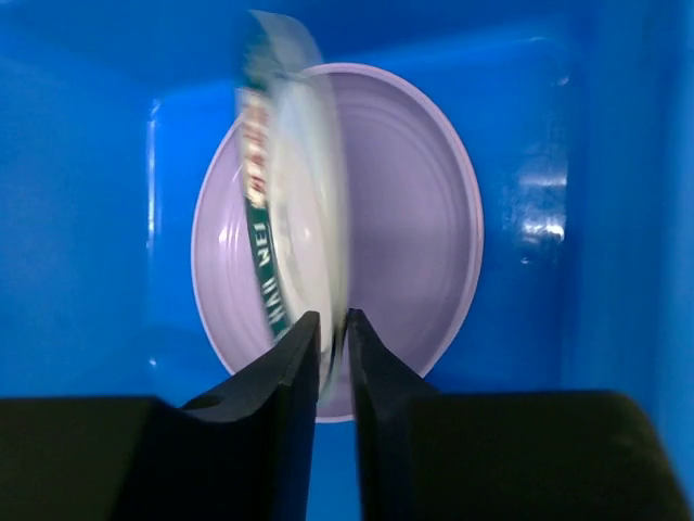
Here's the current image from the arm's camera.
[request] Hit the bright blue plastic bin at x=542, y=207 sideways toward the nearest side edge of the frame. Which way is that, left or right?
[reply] right
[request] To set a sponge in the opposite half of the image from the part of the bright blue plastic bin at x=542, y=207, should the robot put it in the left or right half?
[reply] left
